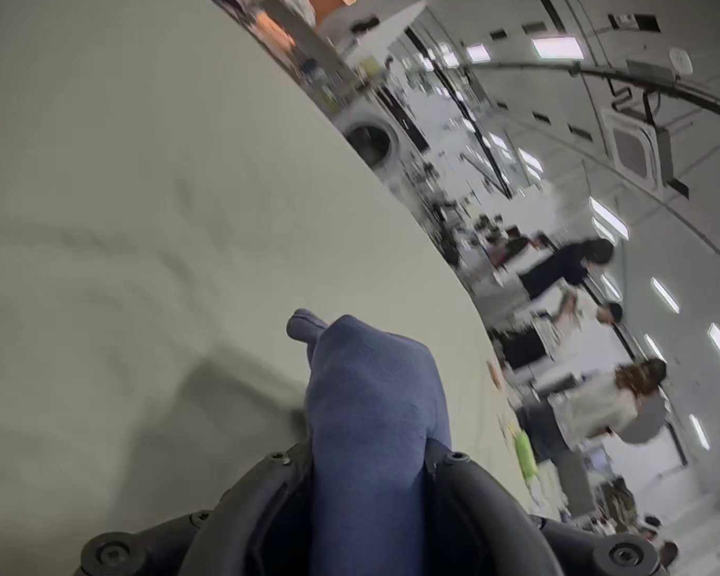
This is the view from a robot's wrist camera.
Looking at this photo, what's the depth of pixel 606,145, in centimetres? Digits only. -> 526.2
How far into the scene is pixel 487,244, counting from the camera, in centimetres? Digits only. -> 508.2
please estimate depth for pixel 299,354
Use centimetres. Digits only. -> 25.3
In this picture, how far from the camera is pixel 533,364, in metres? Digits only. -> 2.484
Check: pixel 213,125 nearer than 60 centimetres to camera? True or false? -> True.
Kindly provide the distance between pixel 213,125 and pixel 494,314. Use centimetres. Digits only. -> 213.1
